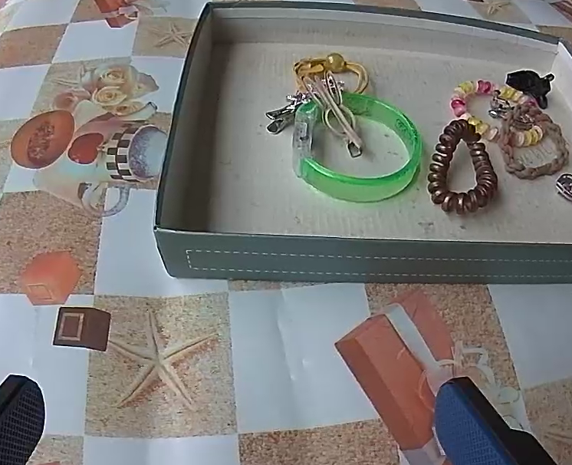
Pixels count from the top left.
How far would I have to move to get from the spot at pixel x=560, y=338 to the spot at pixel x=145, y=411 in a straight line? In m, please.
Somewhere around 0.198 metres.

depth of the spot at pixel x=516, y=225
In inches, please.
It's about 9.5 inches away.

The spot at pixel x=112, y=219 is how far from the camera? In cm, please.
I'd estimate 23.1 centimetres.

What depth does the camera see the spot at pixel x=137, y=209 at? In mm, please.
The camera is 238 millimetres from the spot at pixel x=137, y=209.

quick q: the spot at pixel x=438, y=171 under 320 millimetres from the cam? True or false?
True

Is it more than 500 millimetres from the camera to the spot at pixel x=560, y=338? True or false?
False

